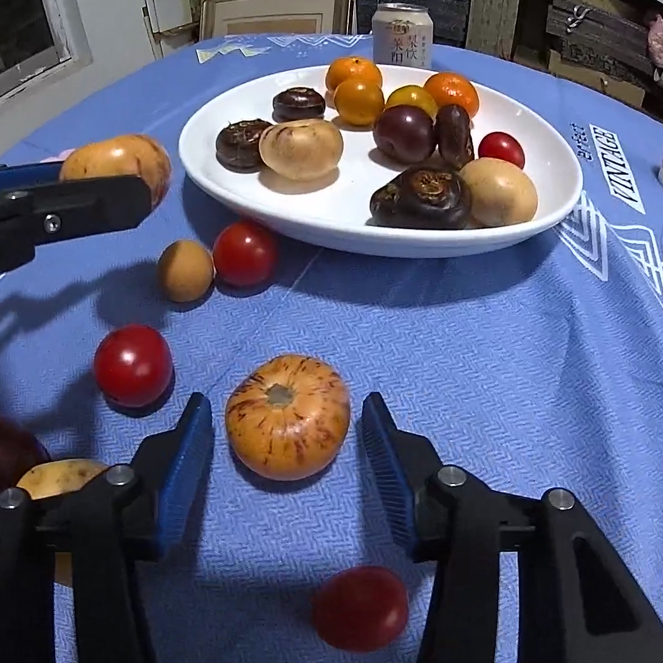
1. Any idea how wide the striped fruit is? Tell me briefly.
Just about 0.040 meters.
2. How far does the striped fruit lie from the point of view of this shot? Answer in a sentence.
It's about 0.107 meters away.
